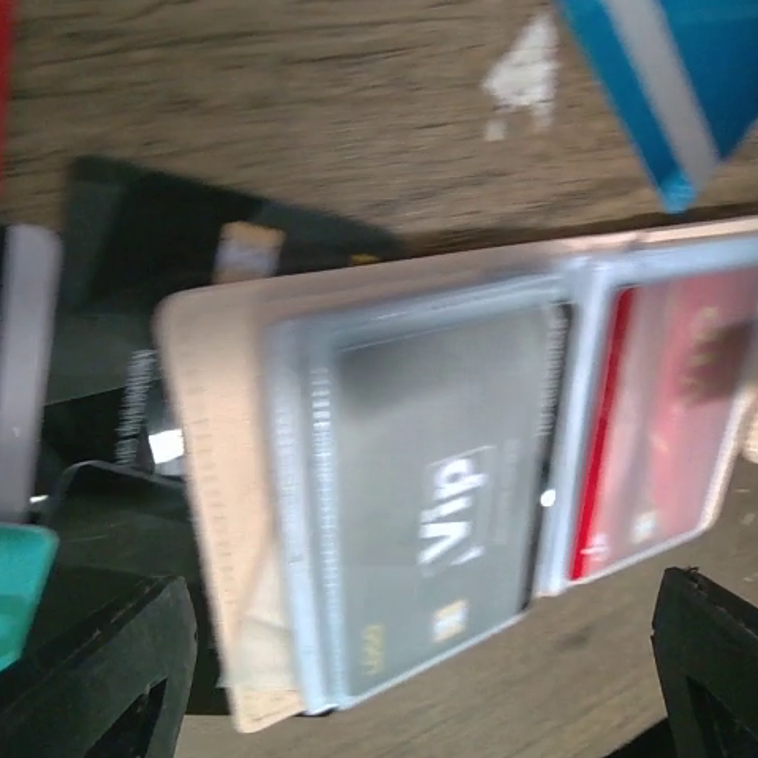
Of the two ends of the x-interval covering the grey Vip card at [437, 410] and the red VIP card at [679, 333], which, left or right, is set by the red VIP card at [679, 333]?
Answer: right
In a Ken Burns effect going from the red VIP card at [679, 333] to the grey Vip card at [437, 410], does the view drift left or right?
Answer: left
